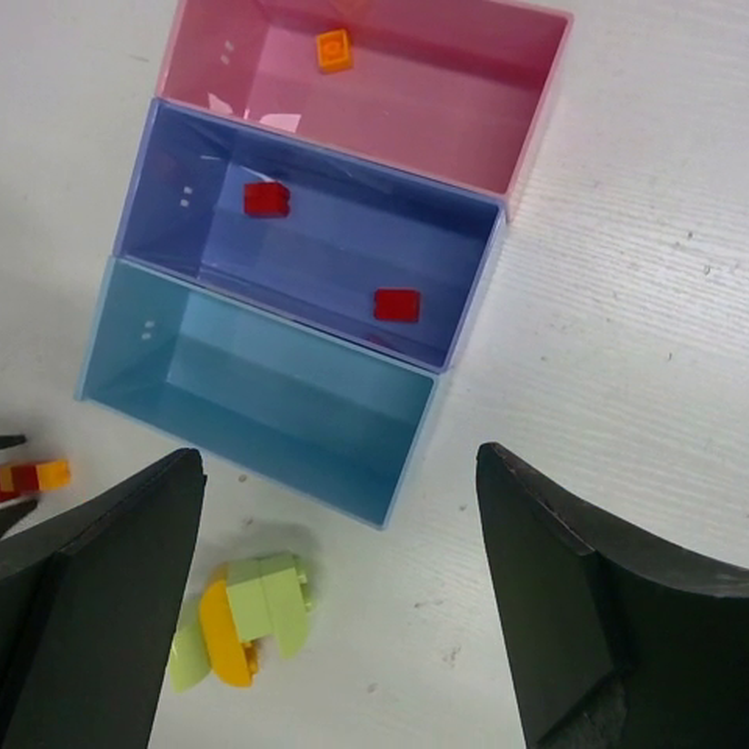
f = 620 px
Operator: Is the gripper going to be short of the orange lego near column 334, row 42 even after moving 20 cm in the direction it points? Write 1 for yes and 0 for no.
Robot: 1
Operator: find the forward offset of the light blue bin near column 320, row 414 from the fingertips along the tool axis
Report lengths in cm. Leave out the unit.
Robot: 12.7
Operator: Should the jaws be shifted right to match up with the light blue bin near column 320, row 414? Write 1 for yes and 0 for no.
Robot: 0
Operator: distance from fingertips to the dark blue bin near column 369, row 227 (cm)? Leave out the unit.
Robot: 20.7
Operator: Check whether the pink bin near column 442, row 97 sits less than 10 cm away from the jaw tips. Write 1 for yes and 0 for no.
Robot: 0
